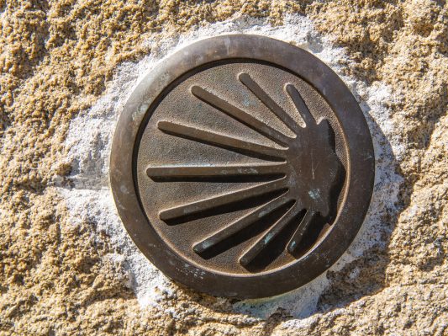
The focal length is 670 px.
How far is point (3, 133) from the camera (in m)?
0.311
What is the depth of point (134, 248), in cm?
31.1
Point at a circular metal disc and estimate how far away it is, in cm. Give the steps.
Pixel: (241, 166)
Endpoints: (135, 90), (350, 242)
Span in pixels = sqrt((350 - 135)^2 + (242 - 90)^2) = 263 px
Real span: about 12.0 cm
Distance from the camera = focal length * real span / span in pixels = 670 * 12.0 / 263 = 30.6 cm
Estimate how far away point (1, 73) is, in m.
0.312
